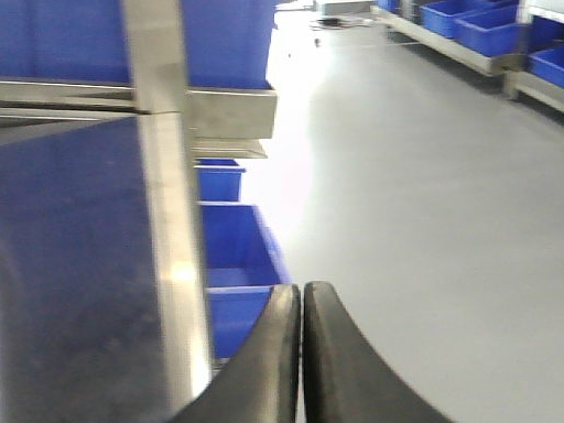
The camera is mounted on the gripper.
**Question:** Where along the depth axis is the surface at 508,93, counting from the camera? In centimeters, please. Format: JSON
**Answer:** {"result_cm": 310.1}

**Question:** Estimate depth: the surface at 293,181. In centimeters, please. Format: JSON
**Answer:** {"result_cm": 225.2}

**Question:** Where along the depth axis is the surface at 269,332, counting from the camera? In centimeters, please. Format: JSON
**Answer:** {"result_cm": 9.5}

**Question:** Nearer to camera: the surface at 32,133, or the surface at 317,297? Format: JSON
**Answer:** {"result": "surface at 317,297"}

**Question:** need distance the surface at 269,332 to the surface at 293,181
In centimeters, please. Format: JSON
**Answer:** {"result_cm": 216.3}

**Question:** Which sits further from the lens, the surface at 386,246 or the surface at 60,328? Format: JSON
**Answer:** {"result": "surface at 386,246"}

